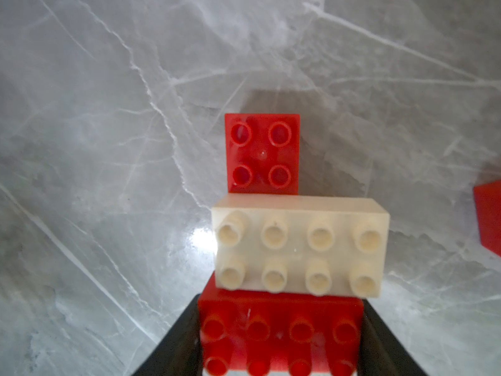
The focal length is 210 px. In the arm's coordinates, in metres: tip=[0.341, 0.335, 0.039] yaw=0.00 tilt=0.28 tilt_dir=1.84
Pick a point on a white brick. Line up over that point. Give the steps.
White brick: at (303, 244)
Where the gripper would land: (283, 307)
Offset right in the picture ≈ 0.008 m
Offset up in the picture ≈ 0.033 m
Picture right, in the arm's axes = (cos(yaw), sin(yaw)) = (cos(0.00), sin(0.00)) = (1.000, 0.000)
Picture up, in the arm's axes = (-sin(yaw), cos(yaw)) = (0.000, 1.000)
Move = offset right × picture right + offset up × picture up = 0.008 × (1.000, 0.000) + 0.033 × (0.000, 1.000) = (0.008, 0.033) m
Goal = tip + move = (0.341, 0.335) + (0.008, 0.033) = (0.349, 0.368) m
Length of the move = √(0.008² + 0.033²) = 0.034 m
Lined up before moving (within 0.02 m)? 0.034 ≥ 0.02, so no
